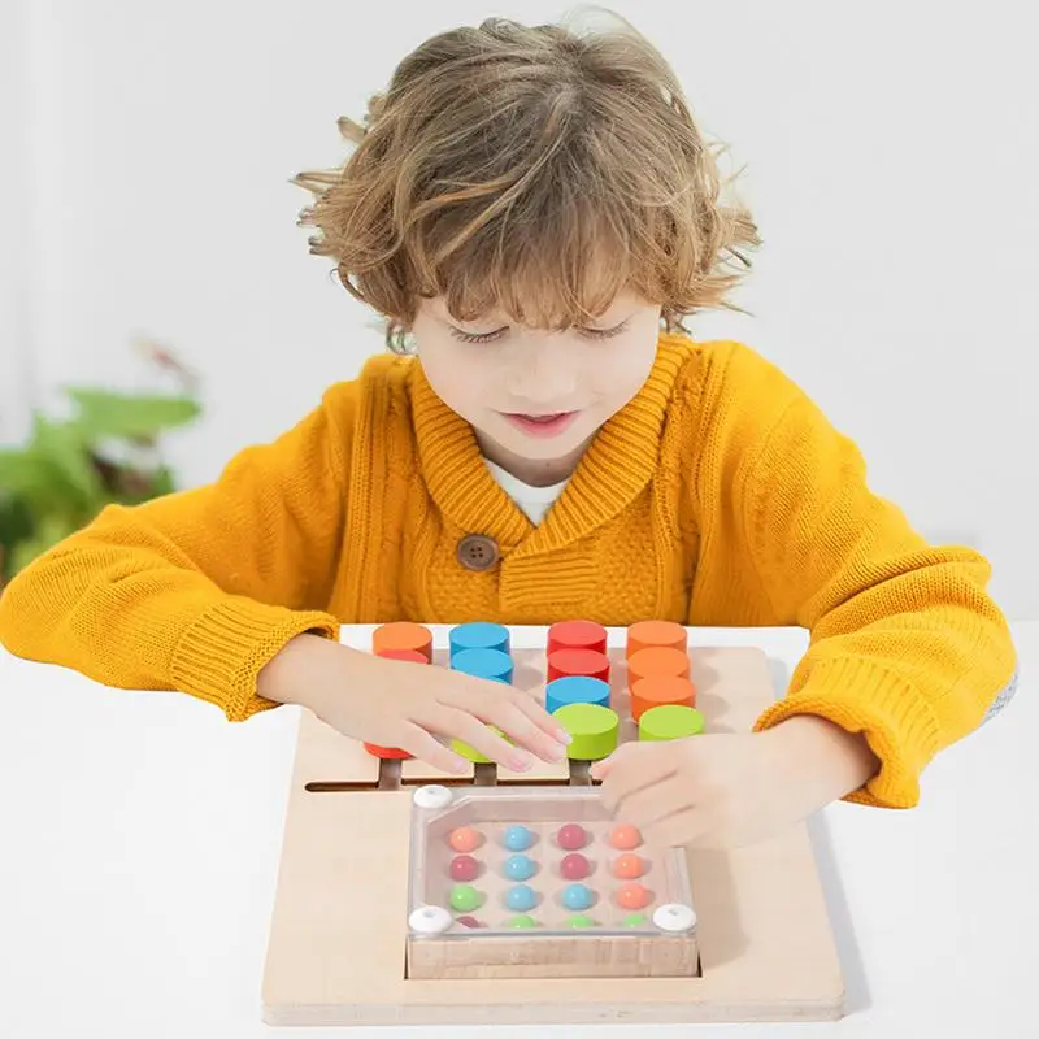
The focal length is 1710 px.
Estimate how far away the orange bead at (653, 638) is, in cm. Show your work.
Opposite edges: (626, 640), (687, 635)
Real size ≈ 4.1 cm
Size in pixels = √((687 - 626)² + (640 - 635)²) = 61 px
Depth = focal length × real size / size in pixels = 1710 × 4.1 / 61 = 114.9 cm
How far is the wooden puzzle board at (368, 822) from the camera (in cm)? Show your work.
Opposite edges: (276, 876), (821, 876)
Real size ≈ 29.0 cm
Size in pixels = 821 - 276 = 545 px
Depth = focal length × real size / size in pixels = 1710 × 29.0 / 545 = 91.0 cm
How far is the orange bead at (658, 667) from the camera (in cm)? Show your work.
Opposite edges: (626, 667), (689, 661)
Real size ≈ 4.2 cm
Size in pixels = √((689 - 626)² + (667 - 661)²) = 63 px
Depth = focal length × real size / size in pixels = 1710 × 4.2 / 63 = 114.0 cm
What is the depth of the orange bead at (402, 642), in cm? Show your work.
Opposite edges: (372, 636), (432, 644)
Real size ≈ 4.1 cm
Size in pixels = √((432 - 372)² + (644 - 636)²) = 61 px
Depth = focal length × real size / size in pixels = 1710 × 4.1 / 61 = 114.9 cm
